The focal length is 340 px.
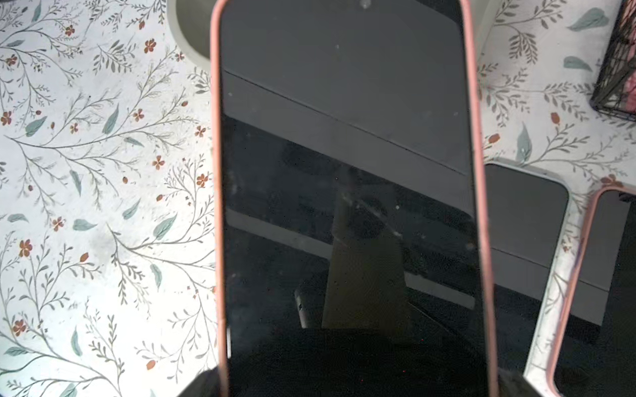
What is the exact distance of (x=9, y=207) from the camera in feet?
1.471

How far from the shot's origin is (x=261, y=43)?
100 mm

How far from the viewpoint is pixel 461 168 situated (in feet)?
0.304

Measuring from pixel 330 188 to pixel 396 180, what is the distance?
0.019 m

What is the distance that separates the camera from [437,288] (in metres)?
0.094

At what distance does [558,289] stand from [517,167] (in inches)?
3.67

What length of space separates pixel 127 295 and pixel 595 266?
1.374 feet

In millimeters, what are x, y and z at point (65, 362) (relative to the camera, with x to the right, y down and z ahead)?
(-247, 152, 376)

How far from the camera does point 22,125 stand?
47.2 cm

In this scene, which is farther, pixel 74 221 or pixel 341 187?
pixel 74 221

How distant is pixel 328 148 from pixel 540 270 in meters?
0.225

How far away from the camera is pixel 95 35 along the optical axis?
46.3cm

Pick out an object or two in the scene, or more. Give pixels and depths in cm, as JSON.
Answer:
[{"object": "phone", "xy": [346, 151], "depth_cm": 9.7}]

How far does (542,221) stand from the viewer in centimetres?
24.1

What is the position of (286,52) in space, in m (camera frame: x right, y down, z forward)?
(-0.008, -0.039, 0.099)

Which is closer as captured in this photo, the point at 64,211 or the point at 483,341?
the point at 483,341

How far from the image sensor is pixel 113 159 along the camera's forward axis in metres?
0.411

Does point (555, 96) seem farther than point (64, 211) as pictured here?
No
